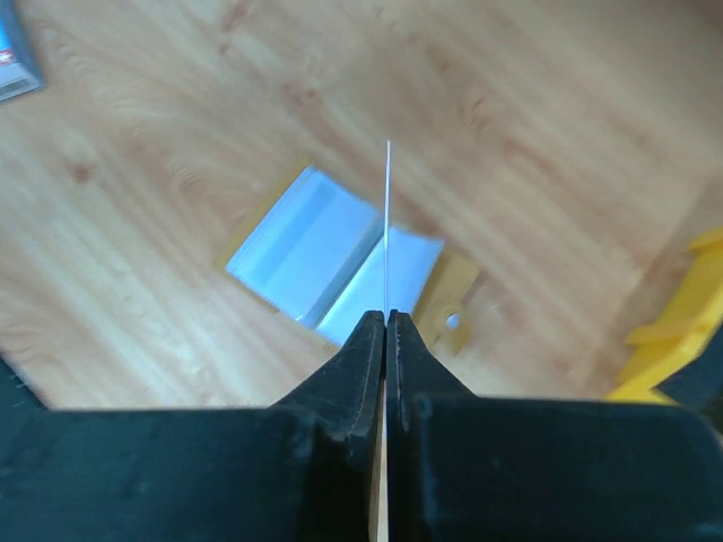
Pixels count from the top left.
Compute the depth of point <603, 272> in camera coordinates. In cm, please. The estimated depth of point <603, 272> from the camera is 34.8 centimetres.
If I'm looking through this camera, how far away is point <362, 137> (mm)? Relative to the camera, point <362, 137> sits at a depth of 368 millimetres.
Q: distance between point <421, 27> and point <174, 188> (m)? Straight-line distance, point <421, 27> to point <174, 188>: 0.232 metres.
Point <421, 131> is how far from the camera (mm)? The range from the camera to point <421, 131> is 370 millimetres.
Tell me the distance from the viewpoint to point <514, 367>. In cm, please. Relative to the camera, point <514, 367> sits at a depth of 33.4 centimetres.
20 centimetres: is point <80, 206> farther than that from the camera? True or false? true
